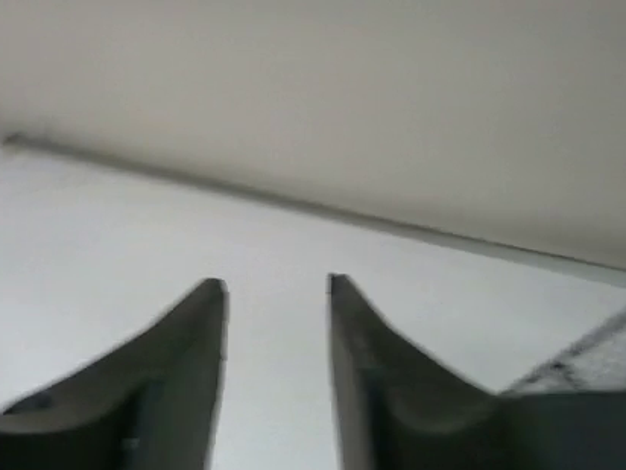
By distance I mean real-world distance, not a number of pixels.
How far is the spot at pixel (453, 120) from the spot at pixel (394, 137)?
Roughly 63mm
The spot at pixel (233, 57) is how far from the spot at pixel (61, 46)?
Roughly 231mm
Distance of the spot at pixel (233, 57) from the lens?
Roughly 570mm
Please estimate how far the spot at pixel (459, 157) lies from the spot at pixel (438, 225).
Roughly 97mm
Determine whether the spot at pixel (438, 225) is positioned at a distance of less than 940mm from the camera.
Yes
